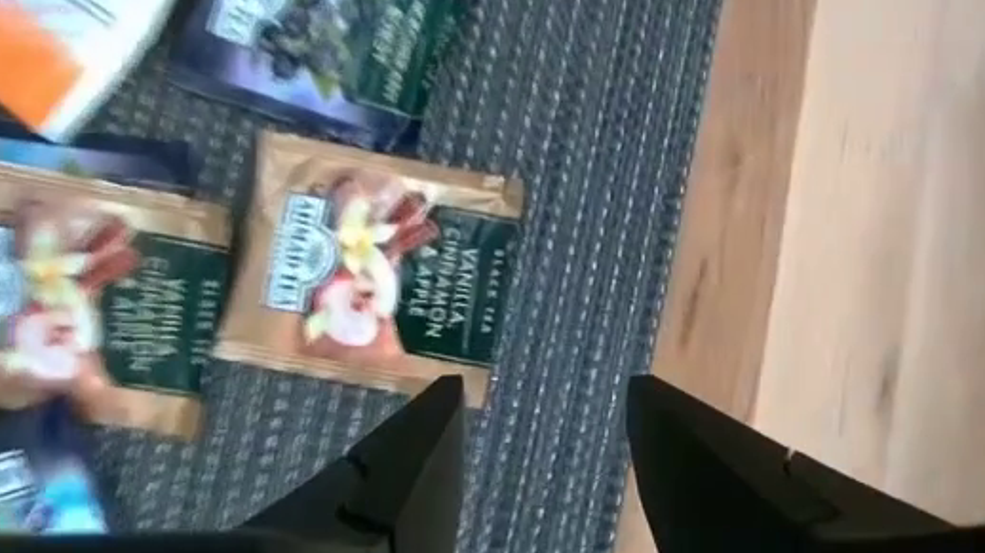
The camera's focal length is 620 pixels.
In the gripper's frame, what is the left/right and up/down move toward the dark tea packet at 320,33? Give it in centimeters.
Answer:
Left by 6.4cm, then up by 6.4cm
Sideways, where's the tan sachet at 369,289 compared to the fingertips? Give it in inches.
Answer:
Left by 1.9in
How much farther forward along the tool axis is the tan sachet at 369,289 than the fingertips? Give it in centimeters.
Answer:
7.1cm
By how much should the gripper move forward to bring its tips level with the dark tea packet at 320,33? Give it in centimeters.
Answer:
10.3cm
